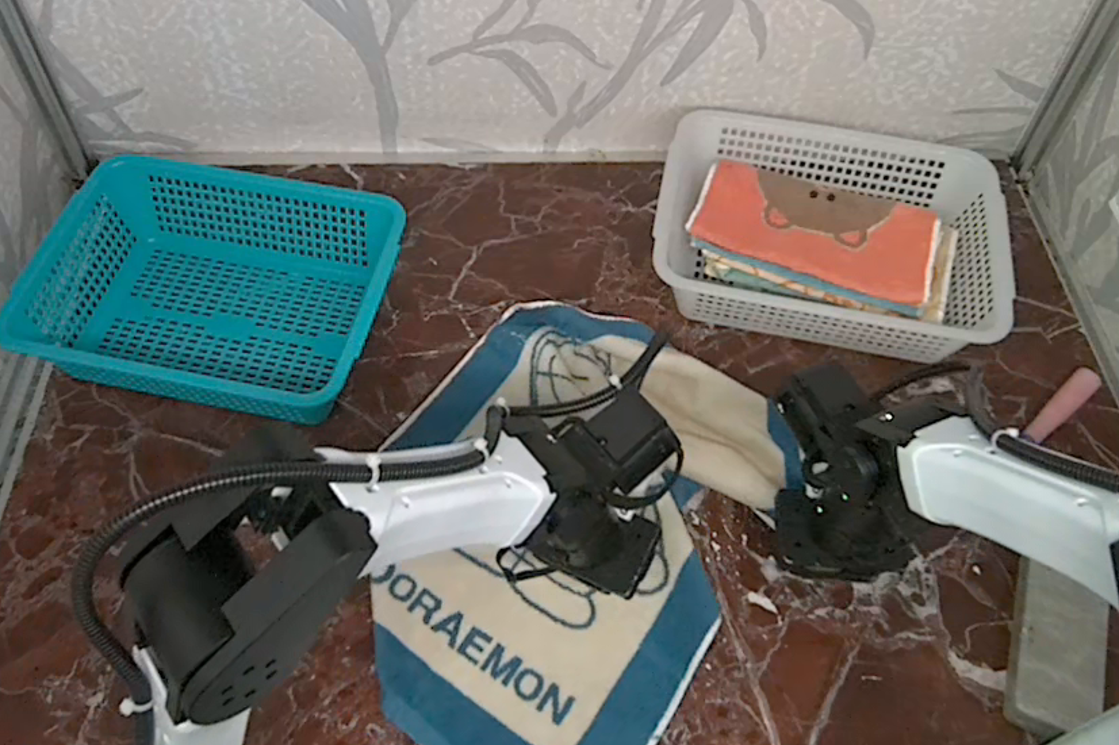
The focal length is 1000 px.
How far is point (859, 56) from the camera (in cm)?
118.6
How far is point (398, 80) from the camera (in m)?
1.21
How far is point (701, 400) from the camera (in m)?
0.97
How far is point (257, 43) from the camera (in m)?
1.16
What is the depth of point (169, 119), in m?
1.25
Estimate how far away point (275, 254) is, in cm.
113.3
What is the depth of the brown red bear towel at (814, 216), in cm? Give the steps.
True size: about 28.0 cm
Edges: (689, 176), (938, 257)
Apparent size = sqrt((938 - 689)^2 + (257 - 176)^2) = 262 px
Distance = focal length * true size / apparent size = 1000 * 28.0 / 262 = 106.9 cm
